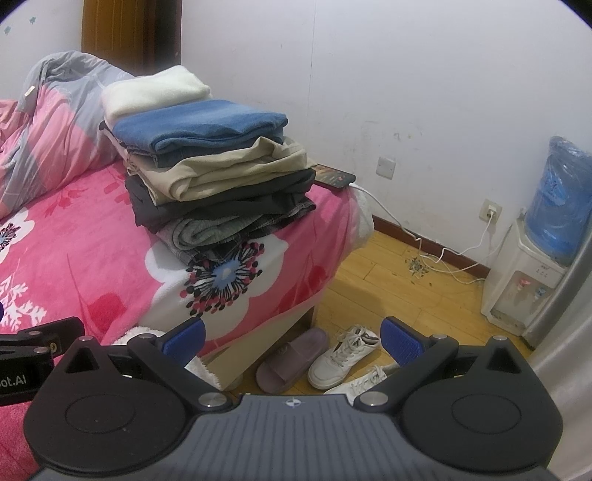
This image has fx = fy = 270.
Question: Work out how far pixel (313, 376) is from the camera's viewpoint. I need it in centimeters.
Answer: 69.3 cm.

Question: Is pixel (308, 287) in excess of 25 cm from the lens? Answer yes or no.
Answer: Yes.

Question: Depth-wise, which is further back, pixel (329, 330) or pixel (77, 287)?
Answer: Pixel (329, 330).

